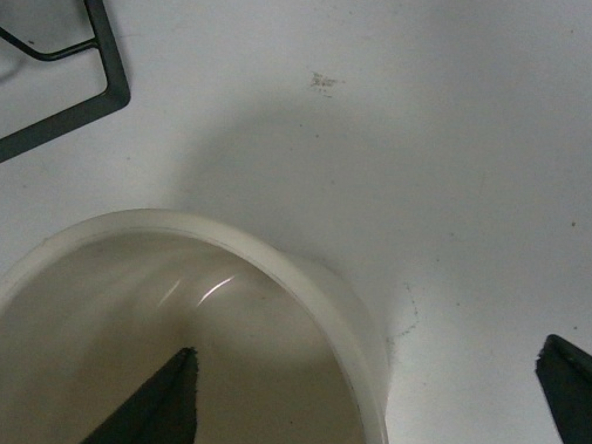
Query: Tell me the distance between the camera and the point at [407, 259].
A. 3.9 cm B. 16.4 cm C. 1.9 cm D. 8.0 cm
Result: B.
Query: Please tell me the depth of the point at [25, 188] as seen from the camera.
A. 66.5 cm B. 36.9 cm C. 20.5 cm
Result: C.
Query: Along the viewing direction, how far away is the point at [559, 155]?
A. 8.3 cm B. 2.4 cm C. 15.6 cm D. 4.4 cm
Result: C.
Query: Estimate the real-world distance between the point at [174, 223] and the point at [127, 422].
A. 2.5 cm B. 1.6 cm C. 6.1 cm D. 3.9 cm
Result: D.
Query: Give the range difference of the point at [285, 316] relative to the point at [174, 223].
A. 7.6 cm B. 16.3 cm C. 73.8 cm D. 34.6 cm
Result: A.
